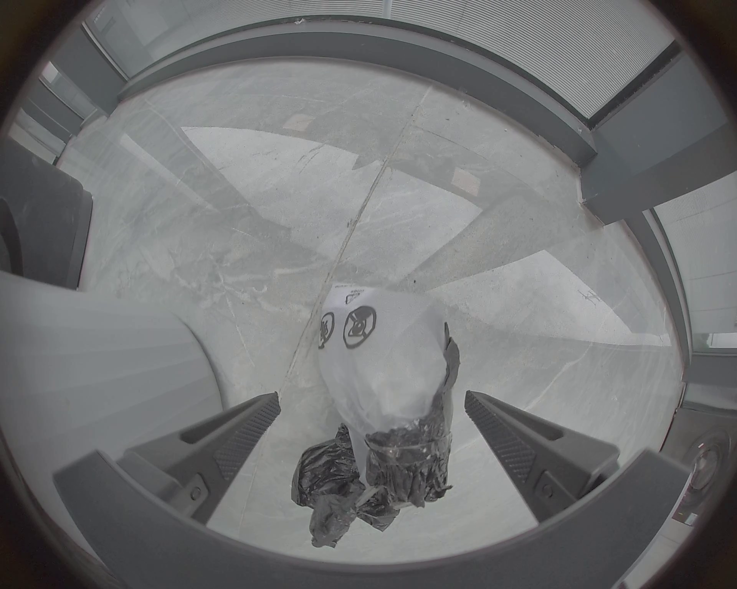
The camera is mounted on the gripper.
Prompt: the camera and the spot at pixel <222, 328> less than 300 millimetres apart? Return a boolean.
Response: true

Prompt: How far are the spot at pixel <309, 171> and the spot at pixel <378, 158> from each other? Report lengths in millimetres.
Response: 69 millimetres

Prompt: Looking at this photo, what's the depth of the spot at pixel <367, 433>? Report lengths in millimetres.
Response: 87 millimetres

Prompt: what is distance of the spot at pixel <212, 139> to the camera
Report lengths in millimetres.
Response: 171 millimetres

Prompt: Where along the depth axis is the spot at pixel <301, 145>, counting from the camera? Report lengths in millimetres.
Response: 173 millimetres

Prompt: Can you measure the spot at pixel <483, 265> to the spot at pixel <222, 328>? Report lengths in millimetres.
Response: 249 millimetres

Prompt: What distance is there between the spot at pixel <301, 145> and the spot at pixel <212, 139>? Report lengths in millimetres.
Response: 137 millimetres

